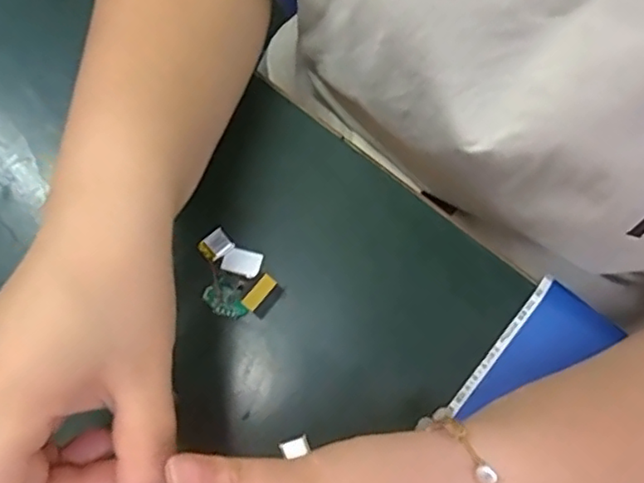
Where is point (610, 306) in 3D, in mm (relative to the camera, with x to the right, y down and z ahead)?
(186, 42, 397)

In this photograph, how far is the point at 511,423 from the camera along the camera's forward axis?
0.26 meters

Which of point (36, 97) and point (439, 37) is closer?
point (439, 37)

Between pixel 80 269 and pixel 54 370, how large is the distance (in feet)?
0.12

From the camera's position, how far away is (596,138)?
235mm

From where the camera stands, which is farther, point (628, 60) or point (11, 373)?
point (628, 60)

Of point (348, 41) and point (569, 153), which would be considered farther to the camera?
point (348, 41)

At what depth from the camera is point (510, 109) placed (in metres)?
0.26

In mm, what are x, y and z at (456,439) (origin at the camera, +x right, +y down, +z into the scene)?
(53, 78, 242)

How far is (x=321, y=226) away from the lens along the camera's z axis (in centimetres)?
48.7

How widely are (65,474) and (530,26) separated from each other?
24.5 cm

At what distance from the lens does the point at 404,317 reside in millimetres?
476

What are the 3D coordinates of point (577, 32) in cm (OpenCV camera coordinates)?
(9.7, -8.0, 23.5)

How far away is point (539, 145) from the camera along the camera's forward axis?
0.25m

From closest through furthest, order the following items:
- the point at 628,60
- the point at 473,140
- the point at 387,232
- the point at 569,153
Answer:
the point at 628,60 < the point at 569,153 < the point at 473,140 < the point at 387,232

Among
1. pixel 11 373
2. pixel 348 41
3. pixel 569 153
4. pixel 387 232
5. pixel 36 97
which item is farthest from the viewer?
pixel 387 232

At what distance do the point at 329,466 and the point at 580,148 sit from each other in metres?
0.15

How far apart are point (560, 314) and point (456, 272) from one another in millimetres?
148

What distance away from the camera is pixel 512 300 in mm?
465

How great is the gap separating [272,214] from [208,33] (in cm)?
18.9

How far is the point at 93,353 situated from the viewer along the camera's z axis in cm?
20.7

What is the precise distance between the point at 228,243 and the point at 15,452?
0.577ft

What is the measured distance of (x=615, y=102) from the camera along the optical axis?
223 mm
